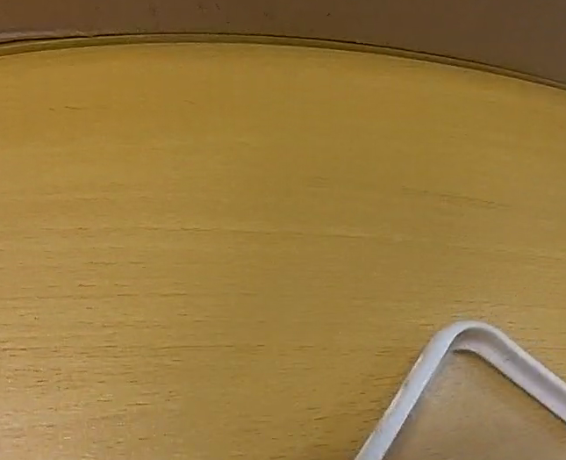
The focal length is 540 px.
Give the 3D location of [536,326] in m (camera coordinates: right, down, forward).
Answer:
(0.081, 0.029, 0.157)

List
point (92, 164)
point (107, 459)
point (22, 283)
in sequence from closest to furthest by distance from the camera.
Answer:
point (107, 459) < point (22, 283) < point (92, 164)

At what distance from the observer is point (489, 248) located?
0.172 metres

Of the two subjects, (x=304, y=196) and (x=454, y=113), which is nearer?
(x=304, y=196)

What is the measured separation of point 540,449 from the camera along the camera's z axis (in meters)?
0.132

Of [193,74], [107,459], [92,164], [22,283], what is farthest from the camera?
[193,74]

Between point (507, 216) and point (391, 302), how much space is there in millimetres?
63

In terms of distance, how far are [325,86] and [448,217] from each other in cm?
7.1

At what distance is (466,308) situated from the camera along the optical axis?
0.156m

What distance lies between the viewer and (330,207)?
0.171 m

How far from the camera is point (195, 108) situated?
0.619 feet

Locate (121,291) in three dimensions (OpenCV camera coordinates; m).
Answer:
(-0.045, 0.015, 0.144)

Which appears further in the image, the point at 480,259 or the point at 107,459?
the point at 480,259

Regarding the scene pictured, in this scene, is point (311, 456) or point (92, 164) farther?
point (92, 164)

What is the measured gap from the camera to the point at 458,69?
0.760 feet

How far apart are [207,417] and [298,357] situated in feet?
0.096

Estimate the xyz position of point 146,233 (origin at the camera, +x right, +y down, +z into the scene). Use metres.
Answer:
(-0.040, 0.000, 0.156)

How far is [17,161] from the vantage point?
166 millimetres

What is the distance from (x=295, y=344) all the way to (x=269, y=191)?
0.171 ft

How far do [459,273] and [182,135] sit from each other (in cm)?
10.2

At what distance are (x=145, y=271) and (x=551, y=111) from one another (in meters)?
0.194

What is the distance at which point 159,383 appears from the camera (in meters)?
0.131

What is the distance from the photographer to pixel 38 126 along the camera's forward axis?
6.89 inches
